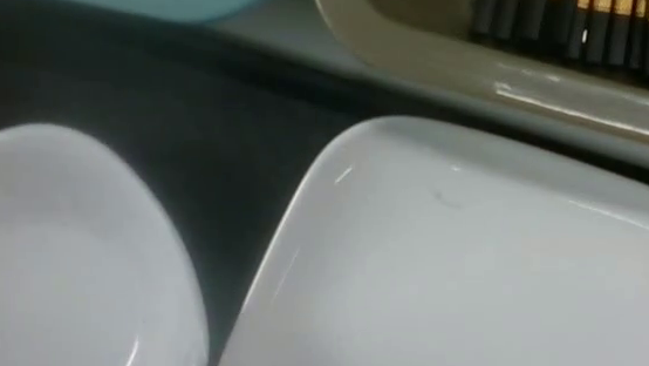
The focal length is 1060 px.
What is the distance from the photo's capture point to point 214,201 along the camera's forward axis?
38.9cm

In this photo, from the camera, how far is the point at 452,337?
1.199 feet

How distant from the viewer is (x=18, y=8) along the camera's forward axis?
409mm

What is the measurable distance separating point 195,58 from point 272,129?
3.9 centimetres

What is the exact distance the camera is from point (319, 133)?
38.1cm

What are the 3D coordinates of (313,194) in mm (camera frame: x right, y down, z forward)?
(-4, 4, 372)

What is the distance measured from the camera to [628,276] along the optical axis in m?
0.353

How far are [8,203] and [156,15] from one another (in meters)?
0.118

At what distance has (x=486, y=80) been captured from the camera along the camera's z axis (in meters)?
0.289

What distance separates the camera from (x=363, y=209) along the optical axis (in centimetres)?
37.3

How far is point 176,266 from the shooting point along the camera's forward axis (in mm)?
378

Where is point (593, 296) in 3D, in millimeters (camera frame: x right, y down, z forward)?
(92, 39, 355)

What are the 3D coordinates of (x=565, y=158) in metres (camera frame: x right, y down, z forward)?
(0.082, -0.008, 0.357)

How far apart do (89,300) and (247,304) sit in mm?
59

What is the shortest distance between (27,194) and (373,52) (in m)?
0.158

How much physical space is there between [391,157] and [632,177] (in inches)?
3.27

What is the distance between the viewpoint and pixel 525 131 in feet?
1.198
